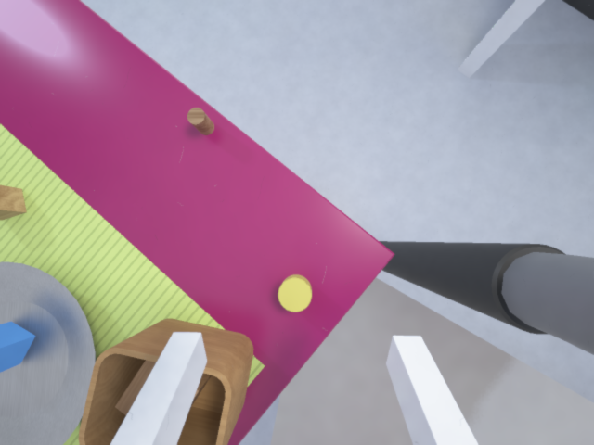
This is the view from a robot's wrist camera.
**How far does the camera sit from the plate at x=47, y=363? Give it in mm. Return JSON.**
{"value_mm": 286}

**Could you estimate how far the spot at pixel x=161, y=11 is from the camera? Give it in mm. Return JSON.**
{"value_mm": 1340}

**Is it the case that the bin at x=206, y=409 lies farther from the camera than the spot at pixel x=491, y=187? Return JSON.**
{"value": false}

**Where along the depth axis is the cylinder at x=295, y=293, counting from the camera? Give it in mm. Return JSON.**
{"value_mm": 257}

